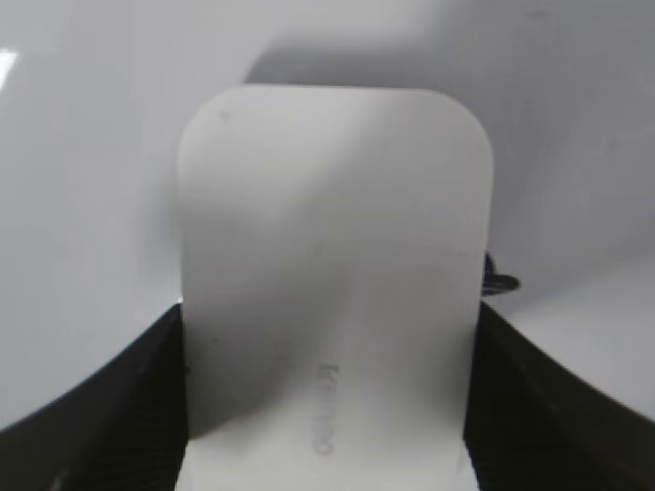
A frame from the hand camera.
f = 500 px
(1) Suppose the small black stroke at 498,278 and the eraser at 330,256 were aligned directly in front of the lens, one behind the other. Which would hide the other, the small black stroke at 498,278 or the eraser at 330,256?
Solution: the eraser
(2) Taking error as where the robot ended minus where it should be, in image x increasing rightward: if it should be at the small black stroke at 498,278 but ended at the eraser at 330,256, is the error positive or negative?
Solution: negative
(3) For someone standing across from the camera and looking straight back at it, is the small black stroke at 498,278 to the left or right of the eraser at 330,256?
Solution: left
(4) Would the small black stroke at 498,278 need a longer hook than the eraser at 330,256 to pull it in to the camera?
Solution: yes
